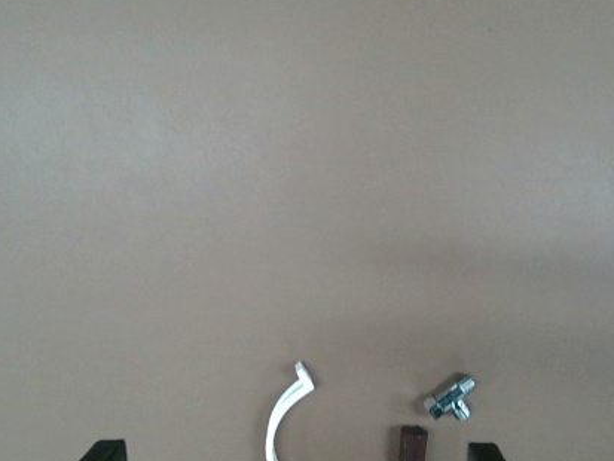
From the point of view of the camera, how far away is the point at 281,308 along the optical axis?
611 mm

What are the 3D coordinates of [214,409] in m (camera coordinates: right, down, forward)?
(-0.099, 0.194, 0.618)

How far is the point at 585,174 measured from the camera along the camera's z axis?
606mm

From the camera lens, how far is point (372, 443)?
2.040ft

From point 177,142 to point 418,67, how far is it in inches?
10.17

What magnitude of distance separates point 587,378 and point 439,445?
18.3 cm

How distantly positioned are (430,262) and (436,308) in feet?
0.166

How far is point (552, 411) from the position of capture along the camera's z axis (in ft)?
2.043

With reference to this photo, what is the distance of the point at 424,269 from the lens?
0.611m

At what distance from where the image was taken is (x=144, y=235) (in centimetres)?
60.4

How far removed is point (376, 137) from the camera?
1.970ft

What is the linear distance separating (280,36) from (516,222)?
1.029ft

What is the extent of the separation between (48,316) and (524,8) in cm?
58.8

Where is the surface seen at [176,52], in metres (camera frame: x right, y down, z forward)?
(-0.131, -0.177, 0.592)

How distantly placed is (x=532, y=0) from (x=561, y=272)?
0.942 feet

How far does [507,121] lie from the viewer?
1.972ft

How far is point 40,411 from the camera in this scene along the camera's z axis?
0.615 m

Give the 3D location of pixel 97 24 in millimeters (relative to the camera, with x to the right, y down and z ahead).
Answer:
(-208, -204, 589)
